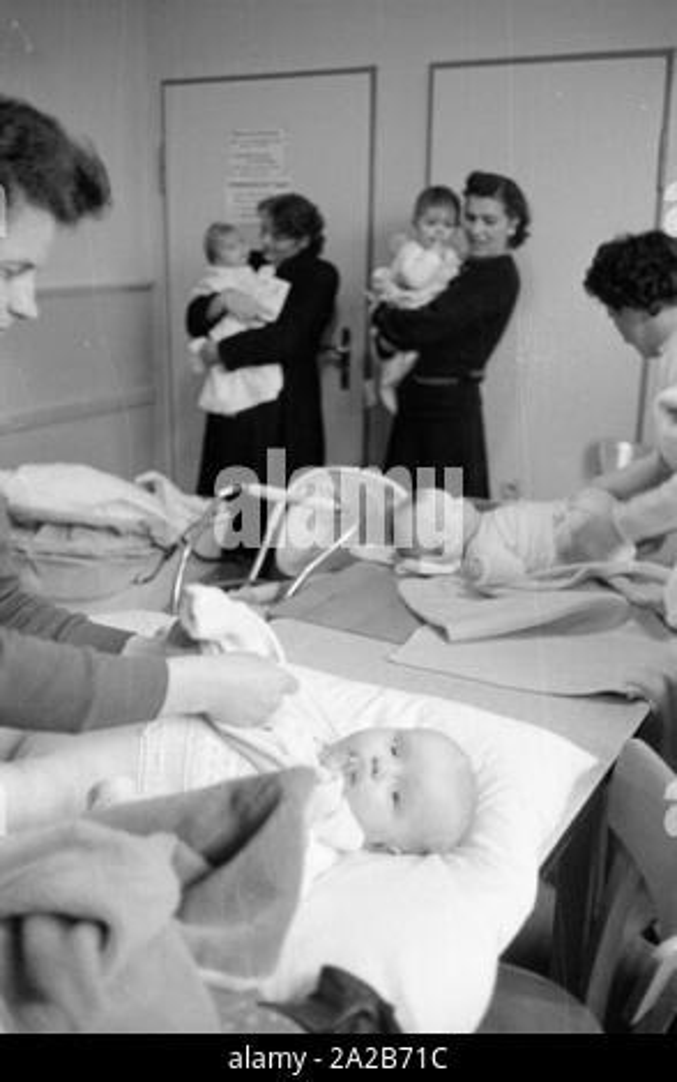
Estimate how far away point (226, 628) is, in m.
1.273
